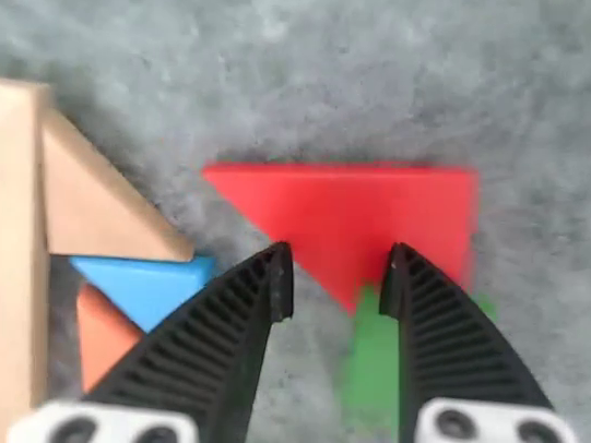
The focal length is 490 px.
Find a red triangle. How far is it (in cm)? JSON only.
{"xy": [354, 208], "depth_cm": 13.0}
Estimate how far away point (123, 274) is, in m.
0.12
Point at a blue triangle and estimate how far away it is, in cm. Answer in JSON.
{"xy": [146, 285], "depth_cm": 12.6}
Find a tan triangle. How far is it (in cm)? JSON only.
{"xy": [92, 208], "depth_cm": 12.2}
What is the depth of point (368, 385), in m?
0.13
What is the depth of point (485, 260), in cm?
14.5
